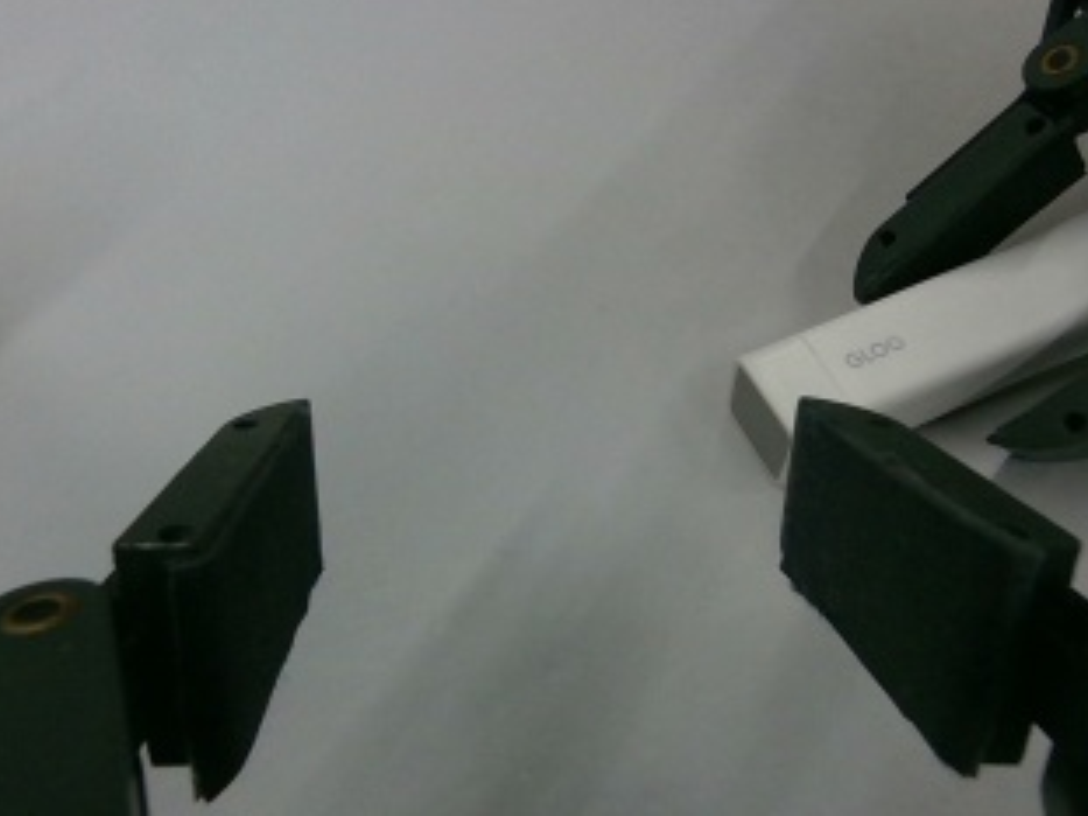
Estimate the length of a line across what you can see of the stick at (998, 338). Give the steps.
Real size ~ 2.2 cm
Edges: (968, 268), (1017, 381)
Size in the image = sqrt((1017 - 968)**2 + (381 - 268)**2) = 123 px
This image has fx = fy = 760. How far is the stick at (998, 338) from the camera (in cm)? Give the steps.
Depth = focal length * real size / size in the image = 760 * 2.2 / 123 = 13.6 cm
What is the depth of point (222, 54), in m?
0.24
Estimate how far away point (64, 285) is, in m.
0.20
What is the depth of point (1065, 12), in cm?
13.6
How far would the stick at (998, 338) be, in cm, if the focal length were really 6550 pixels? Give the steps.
Depth = focal length * real size / size in the image = 6550 * 2.2 / 123 = 117.2 cm
